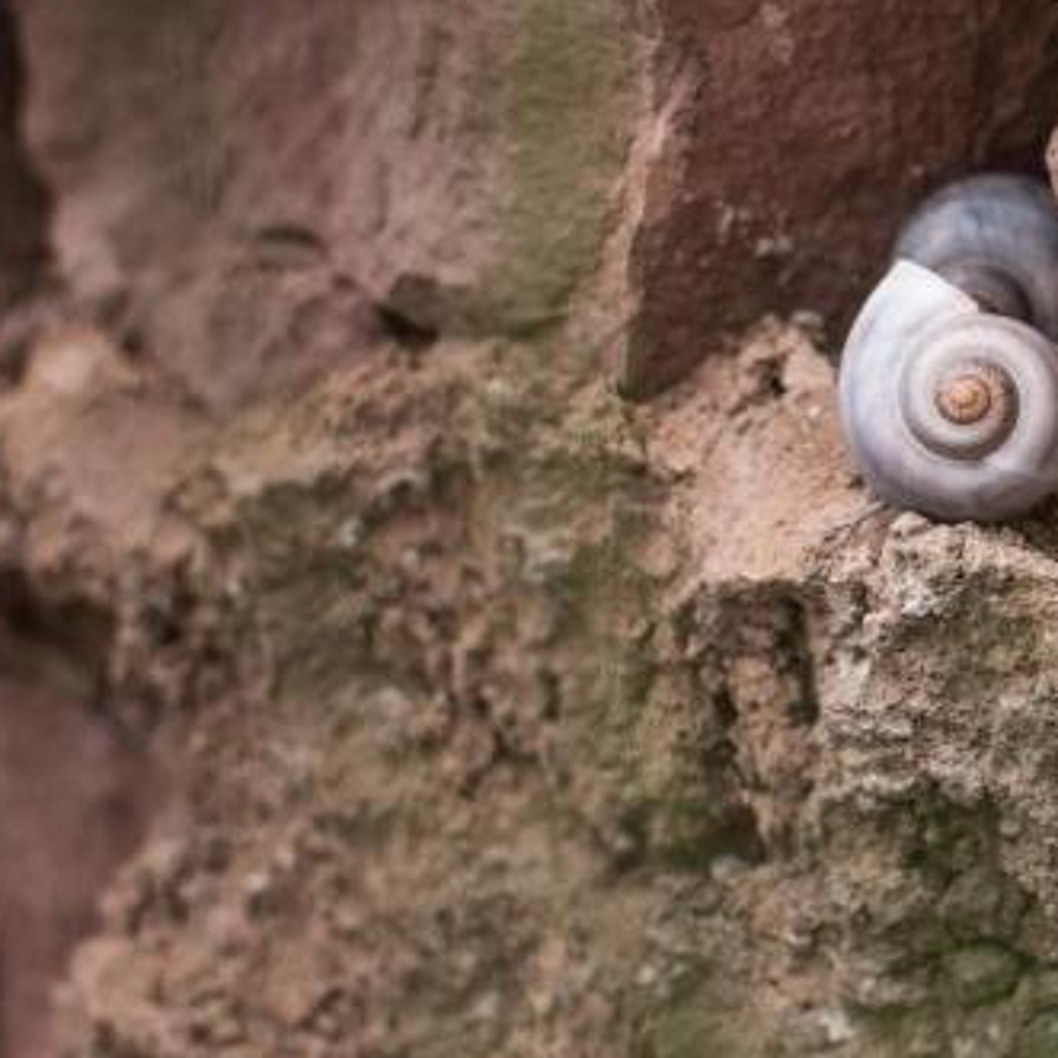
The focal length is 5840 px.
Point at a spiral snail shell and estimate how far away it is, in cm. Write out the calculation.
Position in the image: (966, 359)
Endpoints: (938, 519), (1002, 183)
Apparent size = sqrt((1002 - 938)^2 + (519 - 183)^2) = 342 px
Real size ≈ 3.4 cm
Distance from the camera = focal length * real size / apparent size = 5840 * 3.4 / 342 = 58.1 cm
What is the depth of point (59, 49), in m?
0.69
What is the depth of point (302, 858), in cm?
66.0
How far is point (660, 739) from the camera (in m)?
0.62
